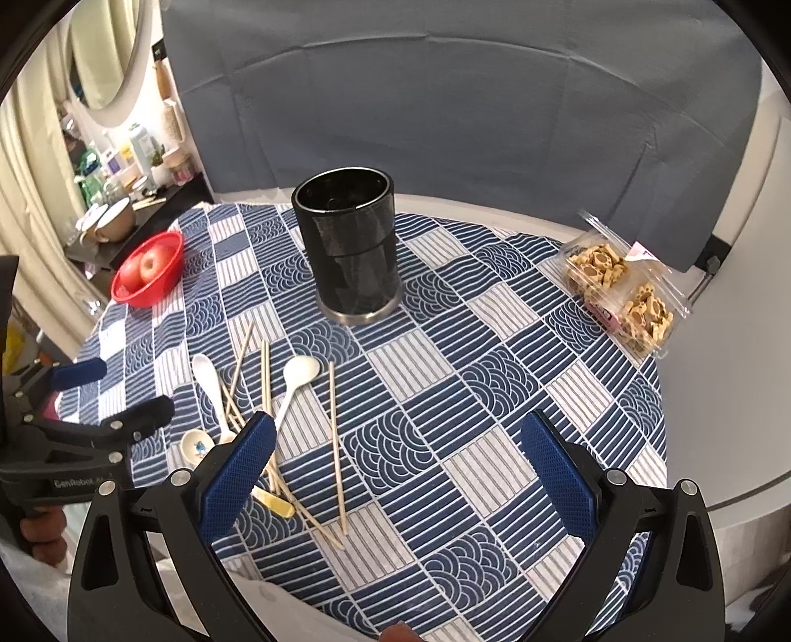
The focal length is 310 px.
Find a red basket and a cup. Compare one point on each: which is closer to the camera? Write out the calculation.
Red basket: pixel (152, 293), depth ≈ 38.8 cm
Cup: pixel (364, 261), depth ≈ 30.7 cm
Compare the depths: 30.7 < 38.8
Answer: cup
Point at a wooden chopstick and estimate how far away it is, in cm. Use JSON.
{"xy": [248, 335], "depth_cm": 37.2}
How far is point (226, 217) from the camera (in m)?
0.56
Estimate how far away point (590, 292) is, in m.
0.37
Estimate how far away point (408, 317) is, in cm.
38.4
